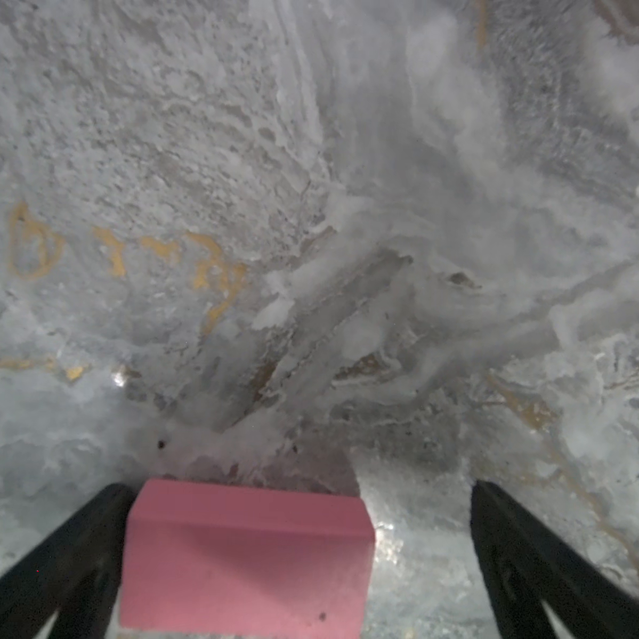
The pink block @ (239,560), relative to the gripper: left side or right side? Pretty sure it's left.
